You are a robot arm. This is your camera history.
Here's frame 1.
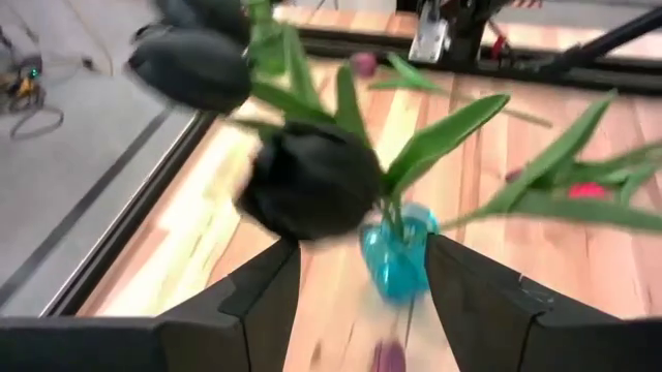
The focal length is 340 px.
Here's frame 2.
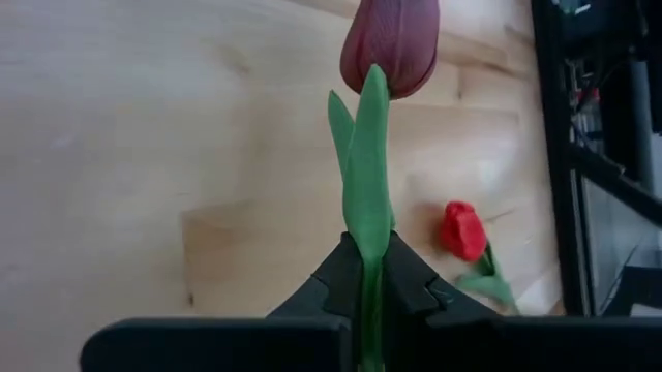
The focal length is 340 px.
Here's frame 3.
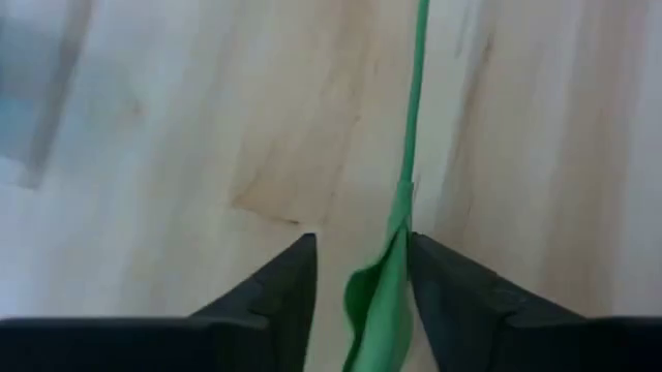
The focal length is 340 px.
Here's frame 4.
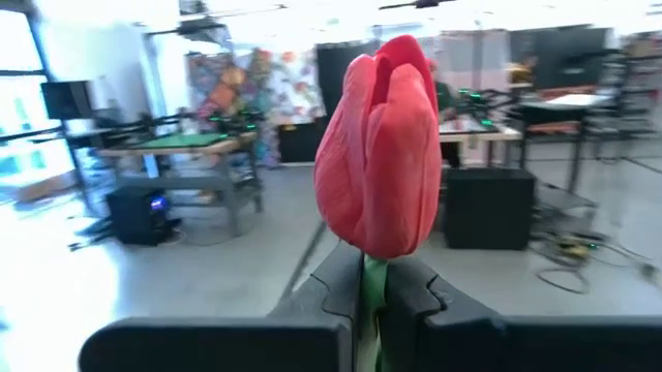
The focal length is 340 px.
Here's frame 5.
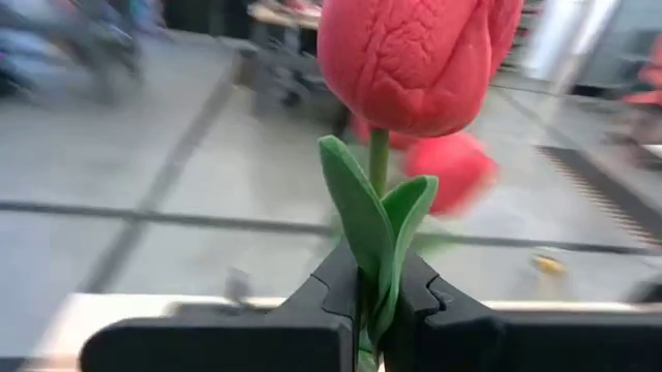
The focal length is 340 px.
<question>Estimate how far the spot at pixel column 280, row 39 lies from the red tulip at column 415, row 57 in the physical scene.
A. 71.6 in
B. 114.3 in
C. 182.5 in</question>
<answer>B</answer>
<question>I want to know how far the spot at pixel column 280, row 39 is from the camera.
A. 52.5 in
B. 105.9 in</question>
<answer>B</answer>
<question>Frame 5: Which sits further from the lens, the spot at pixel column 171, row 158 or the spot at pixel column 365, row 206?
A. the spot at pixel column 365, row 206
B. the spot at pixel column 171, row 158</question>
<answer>B</answer>
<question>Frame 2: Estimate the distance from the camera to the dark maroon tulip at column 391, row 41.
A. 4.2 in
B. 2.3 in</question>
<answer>A</answer>
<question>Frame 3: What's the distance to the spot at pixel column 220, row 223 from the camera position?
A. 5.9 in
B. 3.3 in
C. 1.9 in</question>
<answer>A</answer>
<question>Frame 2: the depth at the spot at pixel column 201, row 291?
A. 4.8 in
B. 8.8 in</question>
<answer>A</answer>
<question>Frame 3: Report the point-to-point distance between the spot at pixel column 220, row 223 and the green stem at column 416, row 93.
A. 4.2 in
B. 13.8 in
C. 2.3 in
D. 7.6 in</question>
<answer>A</answer>
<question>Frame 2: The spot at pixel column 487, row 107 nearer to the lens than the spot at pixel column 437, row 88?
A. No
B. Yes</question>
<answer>A</answer>
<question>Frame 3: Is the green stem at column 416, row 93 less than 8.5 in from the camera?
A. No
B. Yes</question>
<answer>B</answer>
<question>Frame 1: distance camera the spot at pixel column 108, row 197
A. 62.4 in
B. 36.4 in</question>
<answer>A</answer>
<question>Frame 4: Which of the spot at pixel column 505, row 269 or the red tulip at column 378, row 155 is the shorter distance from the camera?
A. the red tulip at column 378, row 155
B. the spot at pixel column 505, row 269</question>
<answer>A</answer>
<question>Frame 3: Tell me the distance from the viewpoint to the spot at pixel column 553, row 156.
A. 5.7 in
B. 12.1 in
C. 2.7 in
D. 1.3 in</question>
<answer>A</answer>
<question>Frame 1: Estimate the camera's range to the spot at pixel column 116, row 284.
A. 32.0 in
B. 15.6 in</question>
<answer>B</answer>
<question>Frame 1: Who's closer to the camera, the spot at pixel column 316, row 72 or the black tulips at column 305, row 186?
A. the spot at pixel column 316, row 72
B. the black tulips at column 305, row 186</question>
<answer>B</answer>
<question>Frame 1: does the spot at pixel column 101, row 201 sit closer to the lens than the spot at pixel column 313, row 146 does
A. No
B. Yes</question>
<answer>A</answer>
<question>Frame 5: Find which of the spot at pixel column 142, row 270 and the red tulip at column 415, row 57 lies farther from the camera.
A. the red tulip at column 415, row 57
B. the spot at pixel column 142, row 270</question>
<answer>B</answer>
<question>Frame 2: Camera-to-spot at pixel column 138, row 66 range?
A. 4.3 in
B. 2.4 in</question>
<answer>A</answer>
